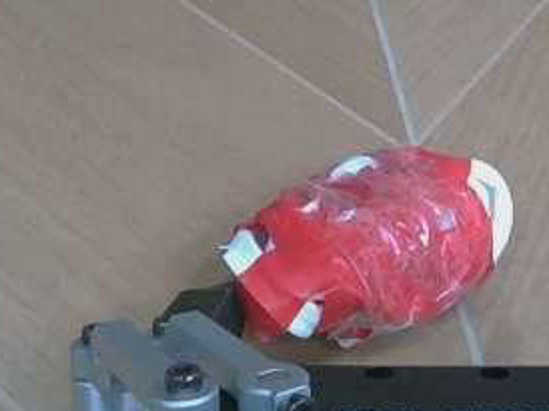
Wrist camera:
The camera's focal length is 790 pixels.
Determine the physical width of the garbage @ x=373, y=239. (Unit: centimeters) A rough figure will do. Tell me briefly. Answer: About 5 centimetres.
